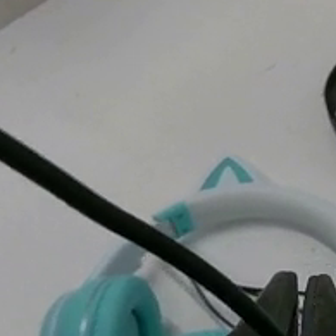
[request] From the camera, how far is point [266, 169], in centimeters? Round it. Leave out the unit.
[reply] 52
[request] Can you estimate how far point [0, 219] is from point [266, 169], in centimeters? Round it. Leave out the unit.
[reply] 22
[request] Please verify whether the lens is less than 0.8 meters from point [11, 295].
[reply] Yes.
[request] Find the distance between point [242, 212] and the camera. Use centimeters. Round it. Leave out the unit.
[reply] 49
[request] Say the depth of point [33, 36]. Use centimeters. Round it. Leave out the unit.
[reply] 76
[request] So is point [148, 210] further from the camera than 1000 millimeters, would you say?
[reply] No.
